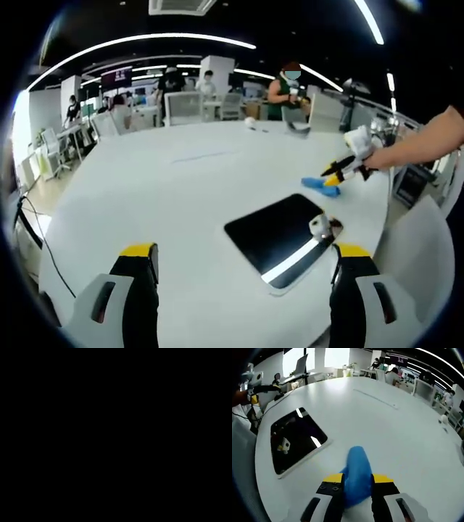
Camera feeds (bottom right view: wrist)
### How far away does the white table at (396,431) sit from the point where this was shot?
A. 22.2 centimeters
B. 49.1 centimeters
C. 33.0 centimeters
A

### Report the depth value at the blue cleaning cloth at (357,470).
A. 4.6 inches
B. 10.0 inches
A

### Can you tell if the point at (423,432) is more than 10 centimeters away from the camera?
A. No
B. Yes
B

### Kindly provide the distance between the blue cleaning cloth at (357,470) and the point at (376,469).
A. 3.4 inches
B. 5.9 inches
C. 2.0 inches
C

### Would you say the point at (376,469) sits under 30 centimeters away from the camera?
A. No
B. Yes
B

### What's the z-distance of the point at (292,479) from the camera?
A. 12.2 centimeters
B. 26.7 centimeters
A

